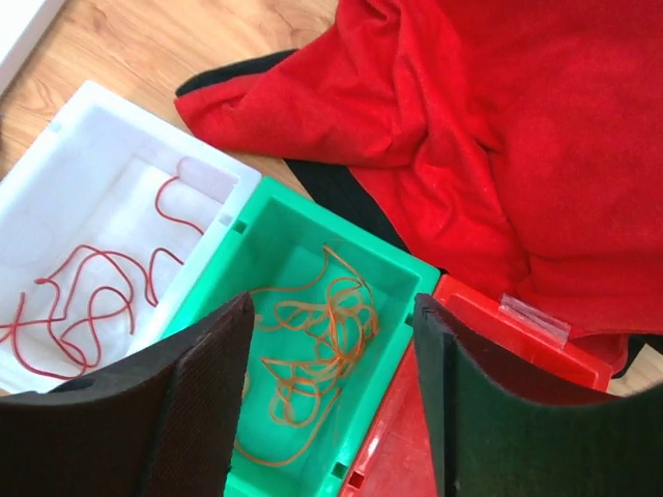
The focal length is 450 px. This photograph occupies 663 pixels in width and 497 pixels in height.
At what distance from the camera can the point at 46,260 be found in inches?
12.09

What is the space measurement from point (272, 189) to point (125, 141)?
0.393ft

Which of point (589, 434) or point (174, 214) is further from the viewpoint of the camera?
point (174, 214)

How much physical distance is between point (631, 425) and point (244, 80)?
0.336 meters

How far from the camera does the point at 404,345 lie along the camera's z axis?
0.823 ft

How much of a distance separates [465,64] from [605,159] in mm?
137

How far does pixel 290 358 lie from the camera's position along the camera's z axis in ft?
1.033

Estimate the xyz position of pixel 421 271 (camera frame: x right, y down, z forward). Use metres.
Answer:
(0.053, 0.014, 0.261)

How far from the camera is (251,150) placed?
337mm

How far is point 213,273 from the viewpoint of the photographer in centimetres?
25.0

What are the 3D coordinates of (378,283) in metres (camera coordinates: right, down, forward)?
(0.033, 0.024, 0.307)

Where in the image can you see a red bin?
(498,331)

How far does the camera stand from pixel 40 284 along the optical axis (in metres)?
0.312

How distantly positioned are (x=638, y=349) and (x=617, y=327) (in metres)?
0.129

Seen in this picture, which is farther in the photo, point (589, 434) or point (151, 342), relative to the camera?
point (151, 342)

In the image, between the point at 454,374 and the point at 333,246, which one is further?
the point at 333,246

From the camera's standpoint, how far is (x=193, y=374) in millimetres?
92

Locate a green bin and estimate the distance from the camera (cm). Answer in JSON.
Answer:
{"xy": [352, 228], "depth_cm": 26.3}

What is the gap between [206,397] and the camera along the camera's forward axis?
0.101 meters
